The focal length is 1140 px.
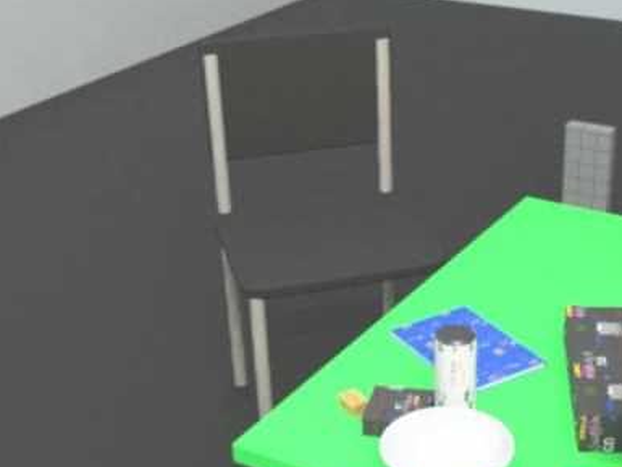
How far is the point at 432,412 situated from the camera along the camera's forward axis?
55.31 inches

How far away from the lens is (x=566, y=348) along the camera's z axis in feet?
5.218

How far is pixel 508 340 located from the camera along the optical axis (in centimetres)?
163.6

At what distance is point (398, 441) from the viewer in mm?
1382

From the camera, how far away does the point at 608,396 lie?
55.16 inches

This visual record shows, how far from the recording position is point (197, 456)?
2535 millimetres

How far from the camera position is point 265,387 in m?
2.356

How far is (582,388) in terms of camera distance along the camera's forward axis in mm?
1422

